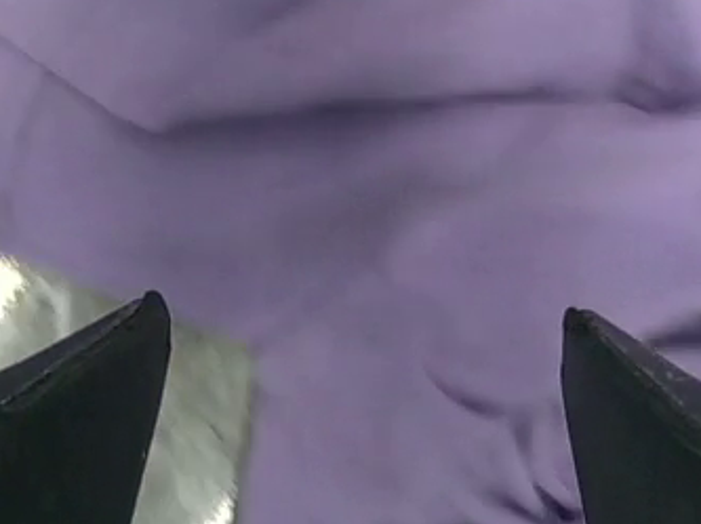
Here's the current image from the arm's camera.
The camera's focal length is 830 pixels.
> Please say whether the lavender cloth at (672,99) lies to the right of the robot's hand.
yes
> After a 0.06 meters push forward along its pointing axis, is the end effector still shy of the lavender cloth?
yes
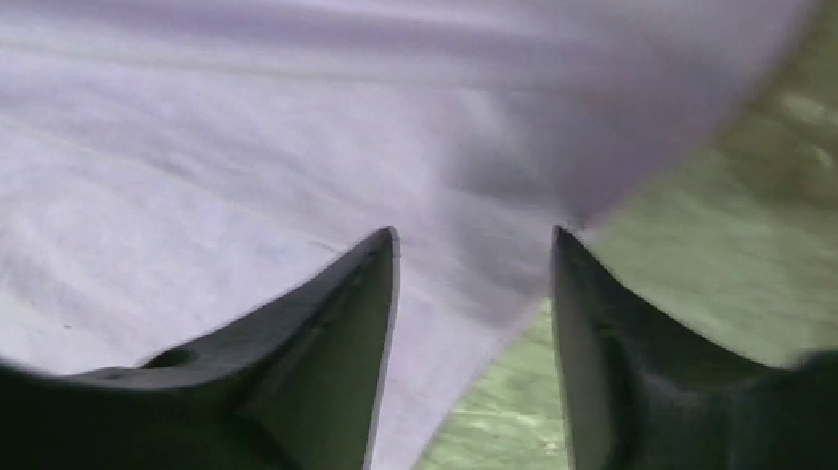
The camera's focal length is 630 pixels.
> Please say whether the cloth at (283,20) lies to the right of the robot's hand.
no
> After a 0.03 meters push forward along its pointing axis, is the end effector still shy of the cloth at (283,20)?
yes
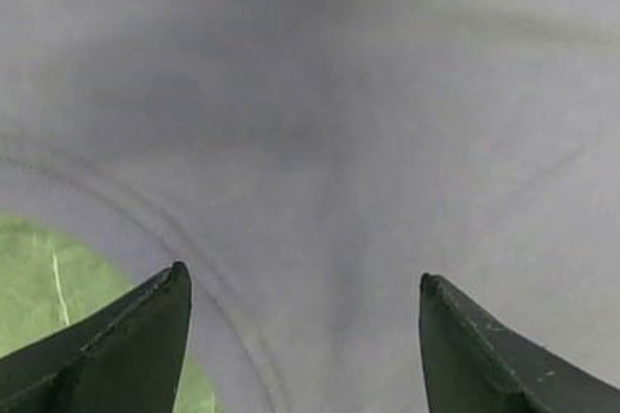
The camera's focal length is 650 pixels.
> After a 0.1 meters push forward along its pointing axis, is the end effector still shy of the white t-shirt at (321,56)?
no
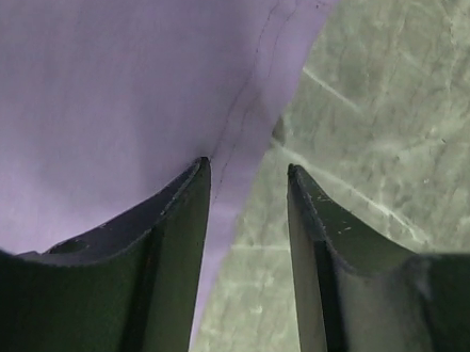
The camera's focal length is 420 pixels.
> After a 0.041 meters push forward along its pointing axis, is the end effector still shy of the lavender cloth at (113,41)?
no
